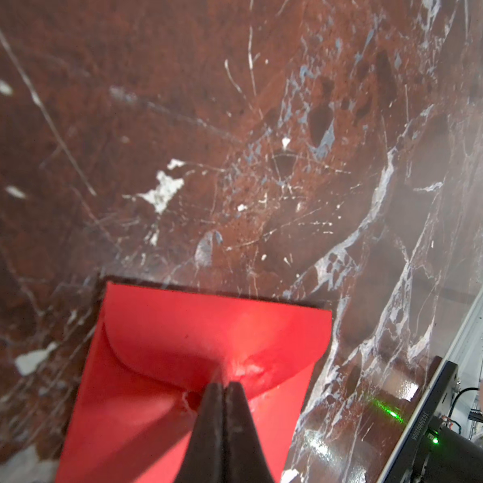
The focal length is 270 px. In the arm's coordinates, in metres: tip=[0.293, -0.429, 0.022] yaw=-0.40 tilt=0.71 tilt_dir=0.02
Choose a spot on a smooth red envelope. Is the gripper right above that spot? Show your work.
Smooth red envelope: at (195, 328)
Going straight down, the gripper lands at: (212, 383)
Offset right in the image: about -0.009 m
Offset up in the image: about 0.026 m
Image right, in the arm's axes = (cos(yaw), sin(yaw)) = (cos(-0.40), sin(-0.40)) = (0.921, -0.389)
Image up, in the arm's axes = (-sin(yaw), cos(yaw)) = (0.389, 0.921)
Move = offset right * image right + offset up * image up = -0.009 * (0.921, -0.389) + 0.026 * (0.389, 0.921) = (0.002, 0.027) m
New position = tip + move = (0.293, -0.429) + (0.002, 0.027) = (0.295, -0.402) m
Distance to move = sqrt(0.002^2 + 0.027^2) = 0.027 m
Lined up (within 0.02 m)? 0.027 >= 0.02, so no
